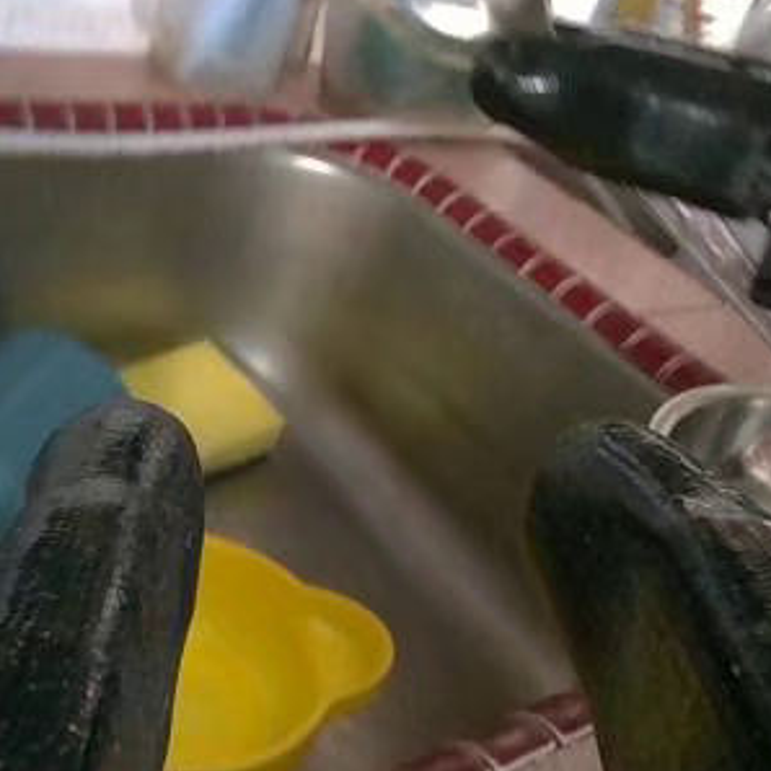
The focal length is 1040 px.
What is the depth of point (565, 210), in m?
0.49
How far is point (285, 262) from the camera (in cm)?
52.2
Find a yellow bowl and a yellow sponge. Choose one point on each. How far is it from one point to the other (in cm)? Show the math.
Yellow bowl: pixel (283, 655), depth ≈ 37.1 cm
Yellow sponge: pixel (192, 381), depth ≈ 51.7 cm
Gap in the image plane ≈ 10.8 cm
Depth gap = 51.7 − 37.1 = 14.6 cm
Distance = √(gap in the image plane² + depth gap²) = √(10.8² + 14.6²) = 18.2 cm
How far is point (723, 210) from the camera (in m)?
0.22
